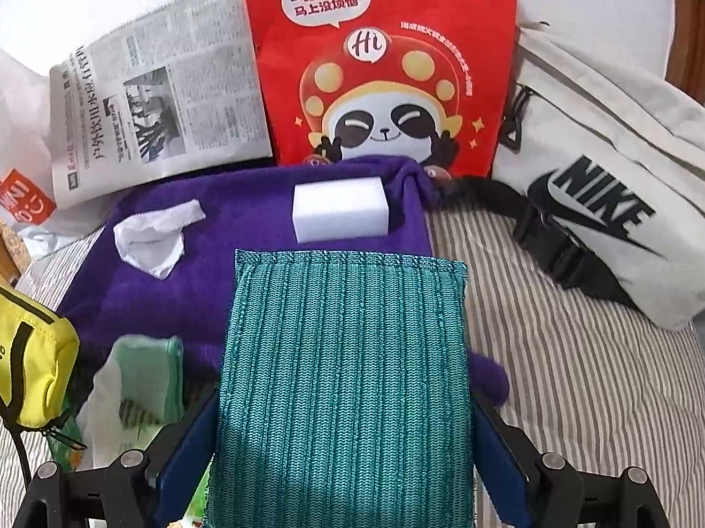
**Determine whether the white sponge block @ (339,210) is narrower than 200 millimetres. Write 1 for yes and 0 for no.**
1

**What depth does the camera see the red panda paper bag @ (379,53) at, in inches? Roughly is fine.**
9 inches

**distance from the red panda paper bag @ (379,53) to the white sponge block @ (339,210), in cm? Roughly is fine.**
15 centimetres

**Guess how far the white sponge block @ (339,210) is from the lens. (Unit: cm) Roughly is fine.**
27 centimetres

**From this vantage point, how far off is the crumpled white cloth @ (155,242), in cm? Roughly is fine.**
28 centimetres

